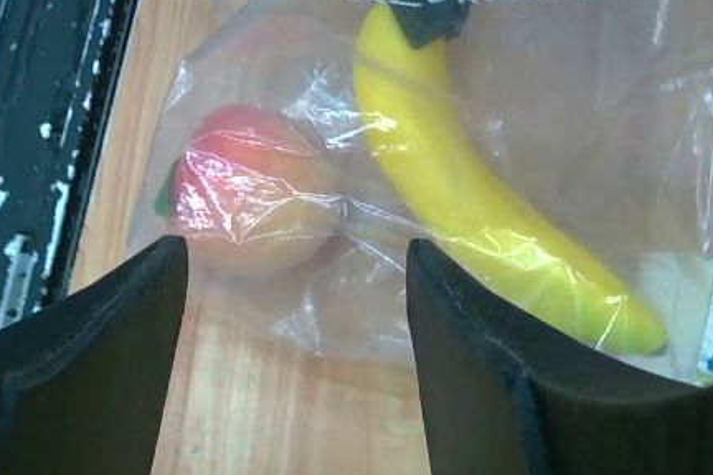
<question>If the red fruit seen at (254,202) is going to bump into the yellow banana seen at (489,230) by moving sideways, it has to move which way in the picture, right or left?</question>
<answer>right</answer>
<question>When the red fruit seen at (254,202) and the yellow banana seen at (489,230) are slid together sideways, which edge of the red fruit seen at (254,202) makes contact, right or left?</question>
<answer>right</answer>
